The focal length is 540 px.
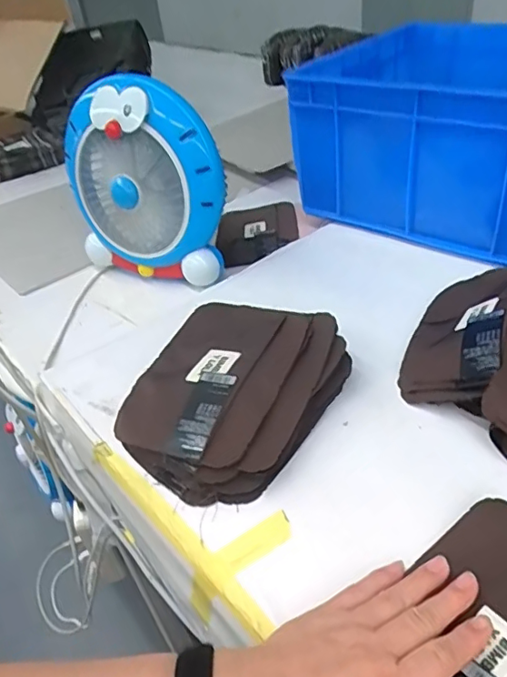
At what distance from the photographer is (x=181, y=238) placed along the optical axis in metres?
0.715

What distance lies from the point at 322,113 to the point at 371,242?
191 millimetres

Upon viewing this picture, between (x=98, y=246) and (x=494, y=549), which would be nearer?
(x=494, y=549)

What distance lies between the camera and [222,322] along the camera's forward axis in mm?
564

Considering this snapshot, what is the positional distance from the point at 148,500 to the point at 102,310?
359 millimetres

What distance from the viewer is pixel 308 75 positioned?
0.728m

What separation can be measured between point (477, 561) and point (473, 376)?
0.159 m

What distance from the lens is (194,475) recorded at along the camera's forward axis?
0.429 m

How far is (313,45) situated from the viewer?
1537 mm

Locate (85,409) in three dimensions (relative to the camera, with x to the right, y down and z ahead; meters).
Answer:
(-0.170, 0.071, 0.542)

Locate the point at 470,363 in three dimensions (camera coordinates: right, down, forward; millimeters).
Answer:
(193, 22, 477)

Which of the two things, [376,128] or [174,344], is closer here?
[174,344]

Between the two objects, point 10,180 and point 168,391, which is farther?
point 10,180

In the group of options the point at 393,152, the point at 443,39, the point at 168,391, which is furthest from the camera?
the point at 443,39

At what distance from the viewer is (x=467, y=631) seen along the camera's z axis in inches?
13.00

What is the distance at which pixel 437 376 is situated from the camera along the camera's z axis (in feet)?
1.602

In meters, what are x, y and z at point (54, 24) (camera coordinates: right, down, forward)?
(-0.505, -0.795, 1.356)

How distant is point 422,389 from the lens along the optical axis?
0.496 m

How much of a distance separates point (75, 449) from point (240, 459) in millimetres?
232

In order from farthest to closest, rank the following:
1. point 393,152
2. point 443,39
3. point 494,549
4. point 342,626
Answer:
point 443,39, point 393,152, point 494,549, point 342,626

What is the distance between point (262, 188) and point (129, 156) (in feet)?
1.163

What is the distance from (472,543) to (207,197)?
49.2 centimetres

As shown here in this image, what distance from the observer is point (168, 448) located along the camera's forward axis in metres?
0.440
